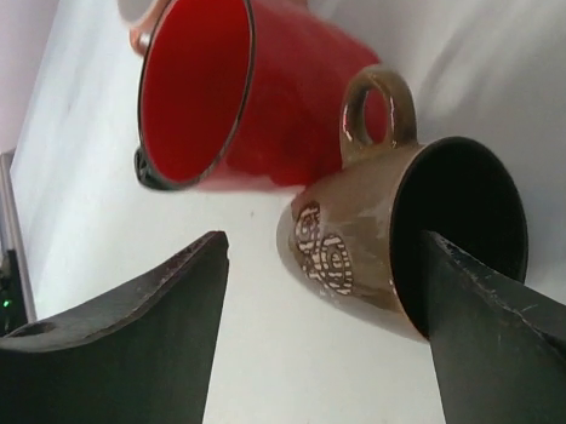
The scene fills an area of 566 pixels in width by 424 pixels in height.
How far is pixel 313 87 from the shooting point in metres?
0.16

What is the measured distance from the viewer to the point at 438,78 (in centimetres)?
19.6

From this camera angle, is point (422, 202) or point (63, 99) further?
point (63, 99)

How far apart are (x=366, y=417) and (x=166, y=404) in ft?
0.48

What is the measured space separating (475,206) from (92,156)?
1.479 feet

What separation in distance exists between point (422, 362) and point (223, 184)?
4.35 inches

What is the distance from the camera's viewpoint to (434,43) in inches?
7.78

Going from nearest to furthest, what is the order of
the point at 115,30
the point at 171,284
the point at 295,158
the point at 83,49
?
1. the point at 171,284
2. the point at 295,158
3. the point at 115,30
4. the point at 83,49

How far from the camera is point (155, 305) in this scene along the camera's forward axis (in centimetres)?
9.1

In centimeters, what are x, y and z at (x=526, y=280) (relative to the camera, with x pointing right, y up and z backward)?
(8.8, -2.5, -16.5)

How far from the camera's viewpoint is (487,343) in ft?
0.28

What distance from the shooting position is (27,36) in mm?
737

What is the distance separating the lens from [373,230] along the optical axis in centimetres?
12.6

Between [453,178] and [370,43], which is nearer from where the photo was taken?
[453,178]

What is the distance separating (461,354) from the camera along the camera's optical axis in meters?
0.10

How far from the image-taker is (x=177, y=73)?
20.3 cm

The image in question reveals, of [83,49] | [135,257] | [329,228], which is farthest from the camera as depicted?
[83,49]

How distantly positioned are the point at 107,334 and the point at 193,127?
15.0 cm

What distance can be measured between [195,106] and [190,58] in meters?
0.02

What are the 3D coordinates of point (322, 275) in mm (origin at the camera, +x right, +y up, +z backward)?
(13, -20, -150)

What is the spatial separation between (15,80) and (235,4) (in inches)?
28.55

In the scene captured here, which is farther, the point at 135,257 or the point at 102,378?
the point at 135,257

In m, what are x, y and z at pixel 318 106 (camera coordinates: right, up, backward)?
(0.012, 0.037, -0.163)
